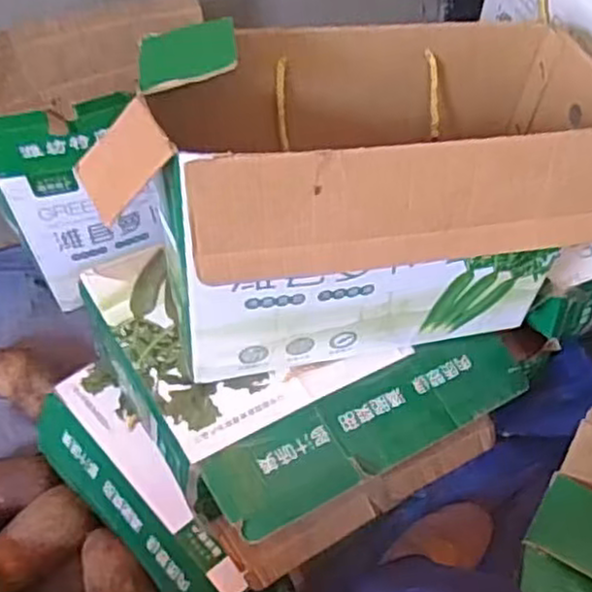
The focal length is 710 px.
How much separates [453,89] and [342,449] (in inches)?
13.49

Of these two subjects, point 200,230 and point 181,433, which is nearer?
point 200,230

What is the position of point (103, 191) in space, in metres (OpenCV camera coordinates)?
(-0.129, -0.069, 0.510)

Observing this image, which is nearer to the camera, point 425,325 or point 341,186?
point 341,186

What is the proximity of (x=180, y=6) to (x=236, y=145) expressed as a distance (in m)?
0.476

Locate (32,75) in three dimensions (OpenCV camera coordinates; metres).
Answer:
(-0.341, -0.283, 1.007)

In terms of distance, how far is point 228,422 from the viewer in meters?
0.659

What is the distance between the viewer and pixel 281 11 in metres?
1.112

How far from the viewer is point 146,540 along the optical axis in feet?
2.523

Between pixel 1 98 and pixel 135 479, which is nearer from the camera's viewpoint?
pixel 135 479

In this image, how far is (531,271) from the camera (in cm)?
66.7

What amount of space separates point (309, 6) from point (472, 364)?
2.172 feet

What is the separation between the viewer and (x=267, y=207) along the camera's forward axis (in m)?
0.504

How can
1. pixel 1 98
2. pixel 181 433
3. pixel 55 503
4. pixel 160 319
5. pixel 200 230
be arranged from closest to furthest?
pixel 200 230
pixel 181 433
pixel 160 319
pixel 55 503
pixel 1 98

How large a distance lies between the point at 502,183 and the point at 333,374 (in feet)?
0.832

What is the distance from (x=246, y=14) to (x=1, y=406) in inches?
25.86

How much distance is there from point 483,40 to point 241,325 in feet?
1.060

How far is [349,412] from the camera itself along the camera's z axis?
675mm

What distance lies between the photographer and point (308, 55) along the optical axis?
0.607 m

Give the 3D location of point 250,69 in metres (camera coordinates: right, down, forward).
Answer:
(-0.034, -0.178, 0.597)

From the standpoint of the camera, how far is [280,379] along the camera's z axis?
2.266 feet

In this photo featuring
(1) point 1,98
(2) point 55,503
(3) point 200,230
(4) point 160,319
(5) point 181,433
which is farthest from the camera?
(1) point 1,98

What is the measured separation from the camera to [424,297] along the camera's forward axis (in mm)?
652
